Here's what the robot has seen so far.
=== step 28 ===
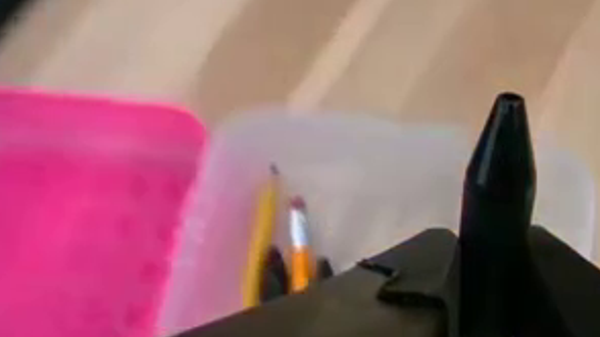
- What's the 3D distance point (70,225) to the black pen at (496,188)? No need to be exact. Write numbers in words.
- Twenty-three centimetres.
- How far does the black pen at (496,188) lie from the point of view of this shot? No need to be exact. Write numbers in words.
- Nine centimetres.
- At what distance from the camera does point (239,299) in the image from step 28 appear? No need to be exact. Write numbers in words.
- Twenty-five centimetres.
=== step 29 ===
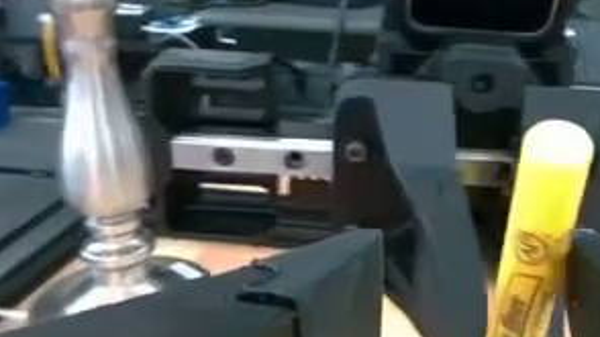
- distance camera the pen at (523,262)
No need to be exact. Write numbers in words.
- Ten centimetres.
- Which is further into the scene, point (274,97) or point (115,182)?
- Point (115,182).
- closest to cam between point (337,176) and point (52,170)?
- Point (337,176).
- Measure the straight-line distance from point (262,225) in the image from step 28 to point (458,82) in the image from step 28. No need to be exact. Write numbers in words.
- Ten centimetres.
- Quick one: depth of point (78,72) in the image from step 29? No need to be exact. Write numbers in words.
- Forty-two centimetres.
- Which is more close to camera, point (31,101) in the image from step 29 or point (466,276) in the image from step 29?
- Point (466,276) in the image from step 29.
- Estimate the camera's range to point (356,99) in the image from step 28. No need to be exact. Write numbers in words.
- Twenty-eight centimetres.
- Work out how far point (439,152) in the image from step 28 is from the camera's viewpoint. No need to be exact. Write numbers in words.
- Twenty-three centimetres.
